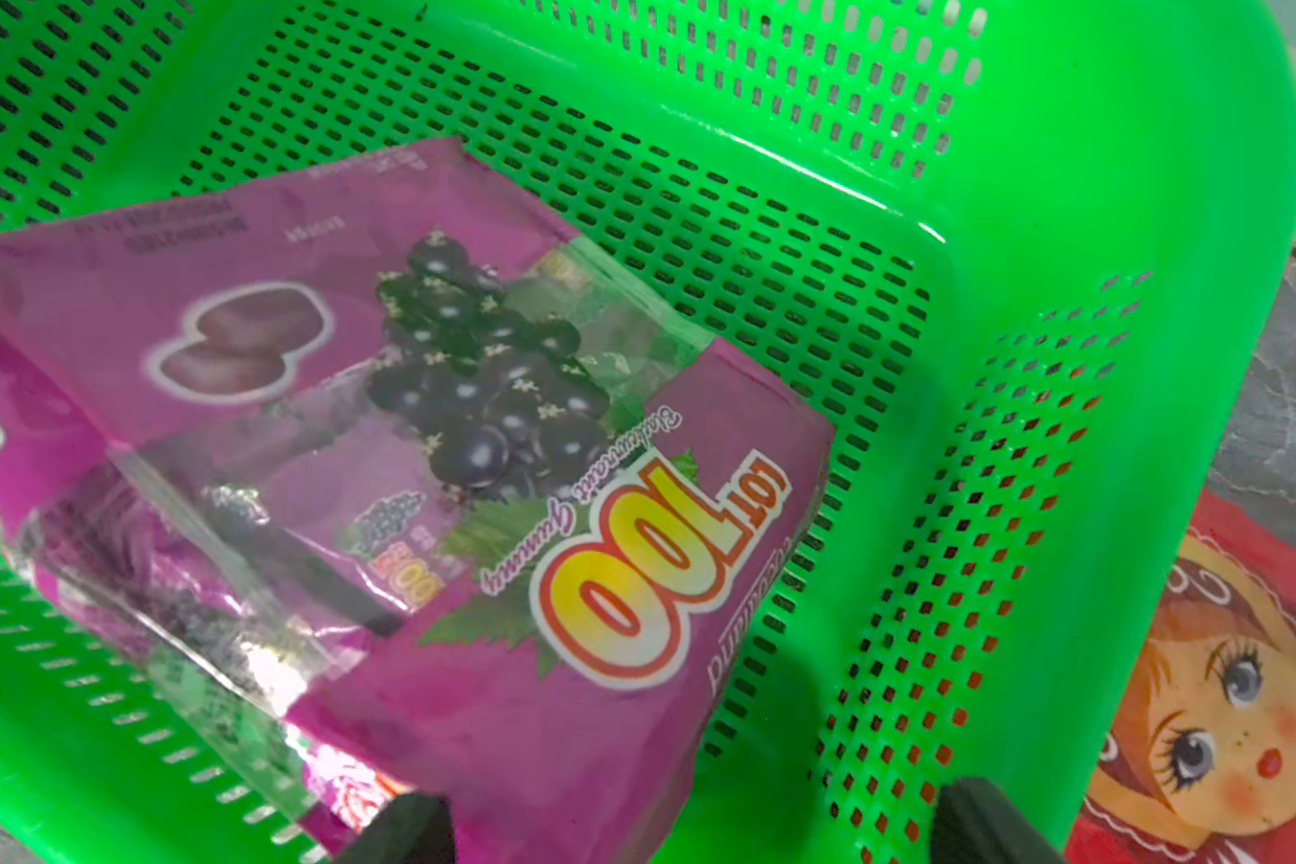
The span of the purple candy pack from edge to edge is 17cm.
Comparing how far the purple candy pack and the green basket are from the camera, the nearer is the purple candy pack.
